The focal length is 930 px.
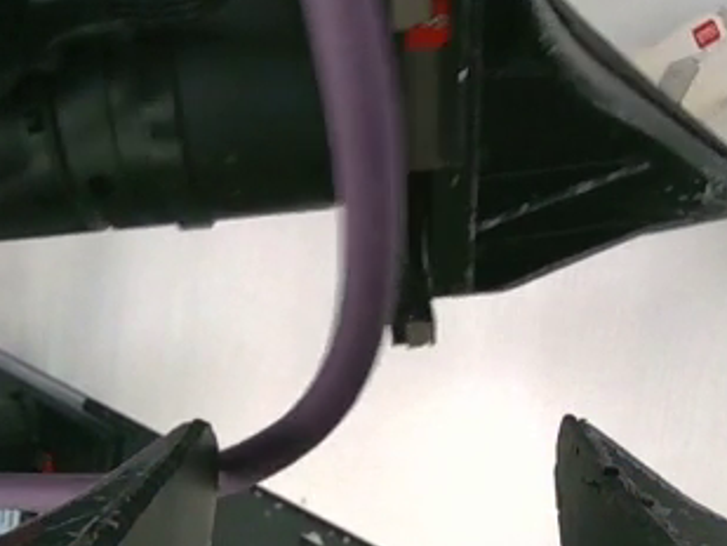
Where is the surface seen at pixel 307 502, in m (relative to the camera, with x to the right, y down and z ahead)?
(-0.028, 0.117, 0.469)

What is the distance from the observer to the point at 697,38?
1.059ft

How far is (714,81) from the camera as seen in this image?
319mm

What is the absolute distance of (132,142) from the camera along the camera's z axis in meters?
0.184

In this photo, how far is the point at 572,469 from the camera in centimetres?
13.2

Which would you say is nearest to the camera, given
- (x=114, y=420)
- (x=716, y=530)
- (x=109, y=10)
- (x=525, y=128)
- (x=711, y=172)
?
(x=716, y=530)

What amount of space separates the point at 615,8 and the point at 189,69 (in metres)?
0.233

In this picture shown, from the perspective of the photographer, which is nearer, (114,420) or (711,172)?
(711,172)

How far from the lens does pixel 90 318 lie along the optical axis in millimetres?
593

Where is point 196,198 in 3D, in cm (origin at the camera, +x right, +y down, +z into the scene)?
(-3.4, -1.5, 19.3)

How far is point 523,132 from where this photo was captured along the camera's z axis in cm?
20.2

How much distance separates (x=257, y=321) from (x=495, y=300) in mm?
149

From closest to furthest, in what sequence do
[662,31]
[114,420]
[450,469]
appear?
[662,31]
[450,469]
[114,420]

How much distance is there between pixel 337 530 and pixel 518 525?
0.106 metres

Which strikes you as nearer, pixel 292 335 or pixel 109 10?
pixel 109 10

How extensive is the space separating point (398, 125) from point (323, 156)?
0.82 inches

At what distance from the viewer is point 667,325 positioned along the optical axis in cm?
34.6

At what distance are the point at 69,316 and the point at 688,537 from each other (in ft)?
1.845

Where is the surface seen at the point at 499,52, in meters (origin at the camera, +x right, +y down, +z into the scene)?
(0.027, -0.043, 0.183)

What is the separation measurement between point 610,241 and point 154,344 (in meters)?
0.372

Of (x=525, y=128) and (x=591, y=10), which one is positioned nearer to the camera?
(x=525, y=128)

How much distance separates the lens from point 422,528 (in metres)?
0.421

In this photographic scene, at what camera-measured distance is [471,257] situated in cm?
21.3
